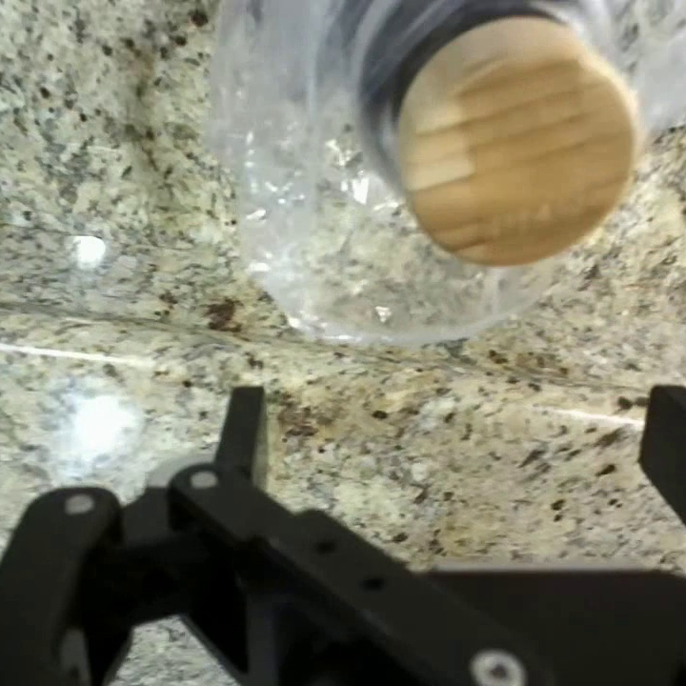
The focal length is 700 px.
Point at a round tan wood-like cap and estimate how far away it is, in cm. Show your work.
Location: (517, 130)
Edge pixels: (430, 60), (597, 227)
Span in the image = √((597 - 430)² + (227 - 60)²) = 236 px
True span ≈ 5.2 cm
Distance = focal length · true span / span in the image = 700 · 5.2 / 236 = 15.4 cm
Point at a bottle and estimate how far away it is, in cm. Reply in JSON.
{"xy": [433, 125], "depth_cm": 14.1}
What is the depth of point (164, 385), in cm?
32.6
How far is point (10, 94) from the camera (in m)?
0.353
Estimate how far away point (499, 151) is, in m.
0.144
